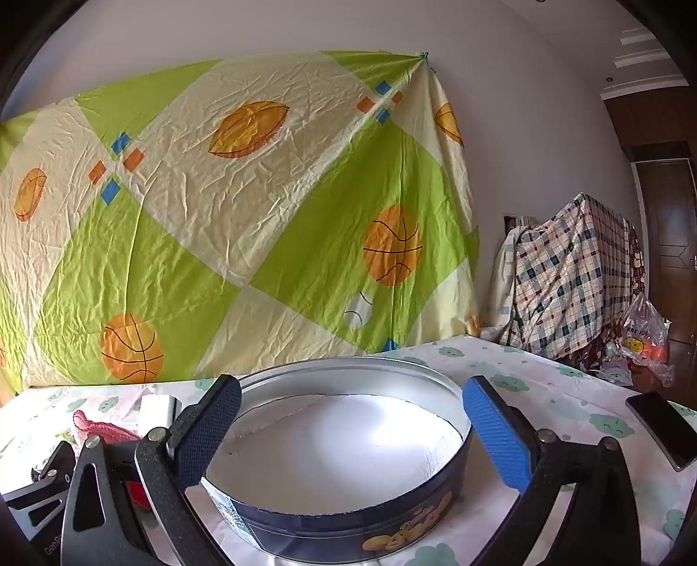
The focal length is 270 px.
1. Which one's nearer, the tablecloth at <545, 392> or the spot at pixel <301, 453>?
The spot at pixel <301, 453>.
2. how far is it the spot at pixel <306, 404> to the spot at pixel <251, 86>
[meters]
About 0.581 meters.
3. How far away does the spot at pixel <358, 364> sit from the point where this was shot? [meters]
About 0.365 meters.
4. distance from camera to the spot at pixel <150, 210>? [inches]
About 13.7 inches.
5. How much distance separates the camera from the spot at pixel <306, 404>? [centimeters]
About 34.9 centimeters.
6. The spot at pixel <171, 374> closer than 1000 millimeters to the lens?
Yes.
